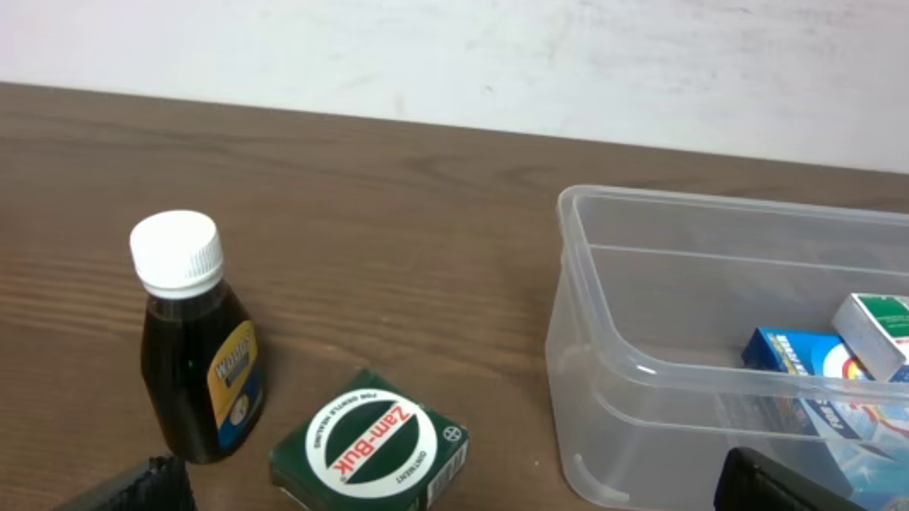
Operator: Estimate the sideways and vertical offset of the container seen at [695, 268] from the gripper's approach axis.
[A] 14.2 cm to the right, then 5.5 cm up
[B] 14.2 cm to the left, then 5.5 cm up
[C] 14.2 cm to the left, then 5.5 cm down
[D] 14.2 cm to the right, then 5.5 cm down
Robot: D
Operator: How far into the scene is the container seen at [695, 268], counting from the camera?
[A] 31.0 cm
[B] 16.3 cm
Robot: A
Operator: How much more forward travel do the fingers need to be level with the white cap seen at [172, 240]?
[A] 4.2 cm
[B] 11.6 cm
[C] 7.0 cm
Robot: B
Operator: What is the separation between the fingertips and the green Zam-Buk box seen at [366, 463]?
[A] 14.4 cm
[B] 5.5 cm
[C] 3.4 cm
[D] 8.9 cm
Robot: A
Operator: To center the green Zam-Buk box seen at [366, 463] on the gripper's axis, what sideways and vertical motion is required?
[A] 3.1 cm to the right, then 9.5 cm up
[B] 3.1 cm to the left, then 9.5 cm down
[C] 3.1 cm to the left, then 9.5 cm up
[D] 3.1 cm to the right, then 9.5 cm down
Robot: B
